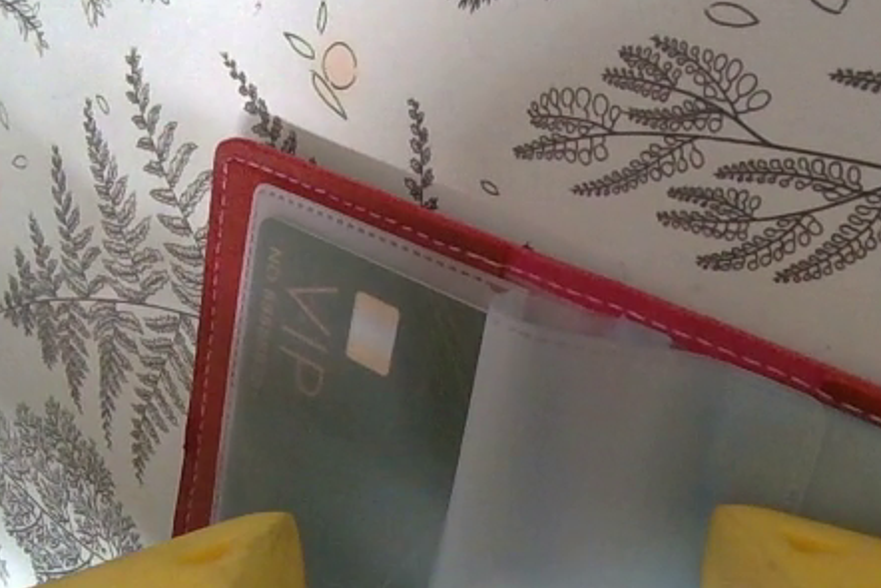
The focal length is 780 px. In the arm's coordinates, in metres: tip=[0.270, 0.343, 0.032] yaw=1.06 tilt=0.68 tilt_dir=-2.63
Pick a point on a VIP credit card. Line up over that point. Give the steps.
VIP credit card: at (357, 359)
Where the gripper would land: (516, 538)
Gap right in the image ~ -0.033 m
Gap up in the image ~ 0.016 m
Image right, in the arm's axes = (cos(yaw), sin(yaw)) = (cos(1.06), sin(1.06)) = (0.489, 0.872)
Image up, in the arm's axes = (-sin(yaw), cos(yaw)) = (-0.872, 0.489)
Move = gap right * image right + gap up * image up = -0.033 * (0.489, 0.872) + 0.016 * (-0.872, 0.489) = (-0.030, -0.021) m
Target = tip + move = (0.270, 0.343) + (-0.030, -0.021) = (0.240, 0.322) m
Distance to move = sqrt((-0.030)**2 + (-0.021)**2) = 0.037 m
Lined up to begin with (within 0.02 m)? 0.037 >= 0.02, so no
